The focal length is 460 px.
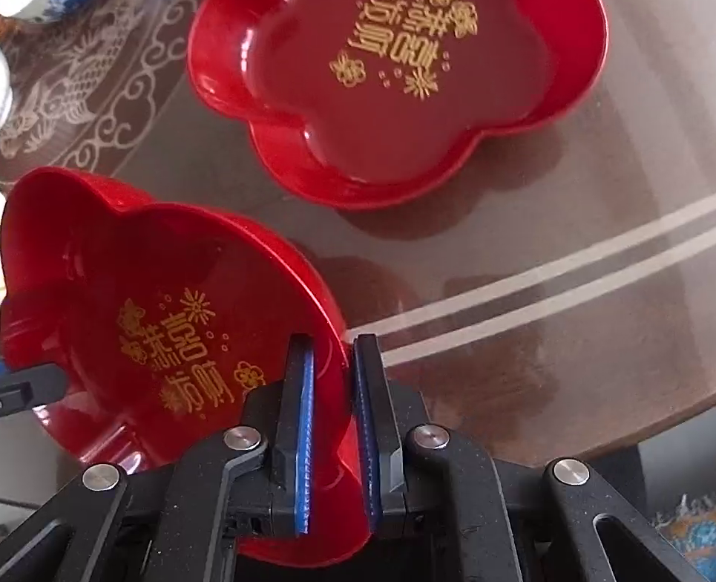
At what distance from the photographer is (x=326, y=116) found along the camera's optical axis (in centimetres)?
19.4

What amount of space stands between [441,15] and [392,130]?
6.2 cm

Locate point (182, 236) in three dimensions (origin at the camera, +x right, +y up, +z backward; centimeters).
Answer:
(-6.3, 1.9, -15.6)

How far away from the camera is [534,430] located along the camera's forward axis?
0.17m

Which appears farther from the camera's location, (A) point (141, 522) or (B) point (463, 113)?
(B) point (463, 113)

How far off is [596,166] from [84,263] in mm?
220

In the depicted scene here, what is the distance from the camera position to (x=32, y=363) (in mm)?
178

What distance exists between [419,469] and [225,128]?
195mm

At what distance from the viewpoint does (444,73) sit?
17.9 cm

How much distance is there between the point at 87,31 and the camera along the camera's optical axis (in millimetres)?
259

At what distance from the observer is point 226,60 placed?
191 millimetres

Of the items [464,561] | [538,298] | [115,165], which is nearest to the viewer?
[464,561]

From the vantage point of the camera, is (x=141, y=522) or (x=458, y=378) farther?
(x=458, y=378)

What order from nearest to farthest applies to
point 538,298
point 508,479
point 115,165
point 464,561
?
1. point 464,561
2. point 508,479
3. point 538,298
4. point 115,165

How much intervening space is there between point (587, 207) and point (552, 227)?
17 millimetres

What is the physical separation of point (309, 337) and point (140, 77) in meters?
0.22

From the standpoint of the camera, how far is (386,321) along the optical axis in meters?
0.19

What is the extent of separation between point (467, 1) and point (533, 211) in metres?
0.10

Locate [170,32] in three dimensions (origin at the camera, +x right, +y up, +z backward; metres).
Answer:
(-0.115, 0.158, -0.233)

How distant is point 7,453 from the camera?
270 millimetres

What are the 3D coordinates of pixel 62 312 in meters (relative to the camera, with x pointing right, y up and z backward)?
(-0.137, -0.014, -0.183)

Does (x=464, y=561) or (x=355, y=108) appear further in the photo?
(x=355, y=108)

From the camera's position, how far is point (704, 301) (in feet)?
0.50
